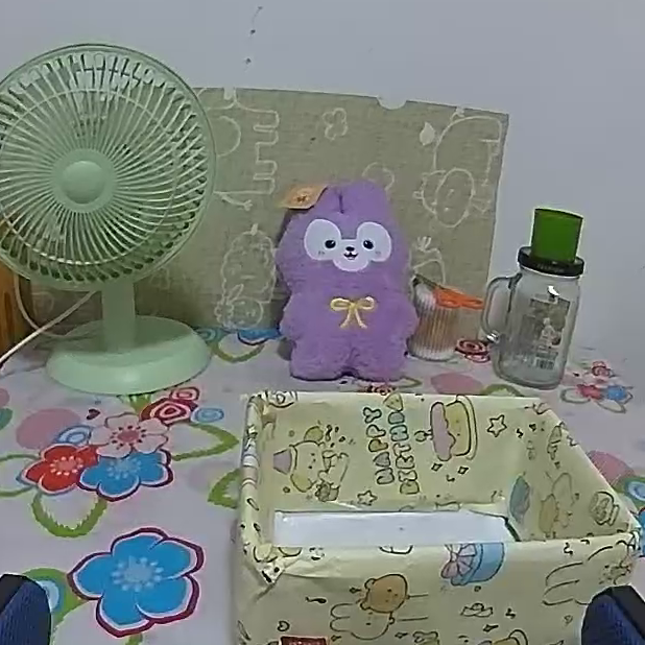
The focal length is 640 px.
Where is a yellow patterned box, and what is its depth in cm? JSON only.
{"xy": [431, 514], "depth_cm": 43.2}
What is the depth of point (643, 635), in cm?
8.7
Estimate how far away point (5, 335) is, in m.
0.708
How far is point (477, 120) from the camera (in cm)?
67.3
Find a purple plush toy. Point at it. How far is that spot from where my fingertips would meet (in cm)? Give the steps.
Where the fingertips would meet: pixel (311, 565), depth ≈ 13.1 cm
Purple plush toy: pixel (342, 294), depth ≈ 62.8 cm
Forward = object depth - fingertip depth = 62.8 - 13.1 = 49.7 cm
Right of the fingertips ≈ 3.0 cm
Down from the fingertips ≈ -13.6 cm
Total distance = √(forward² + right² + down²) = √(49.7² + 3.0² + (-13.6)²) = 51.6 cm
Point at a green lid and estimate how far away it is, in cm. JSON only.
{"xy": [555, 236], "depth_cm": 60.2}
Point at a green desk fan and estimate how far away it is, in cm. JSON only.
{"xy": [92, 211], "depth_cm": 47.5}
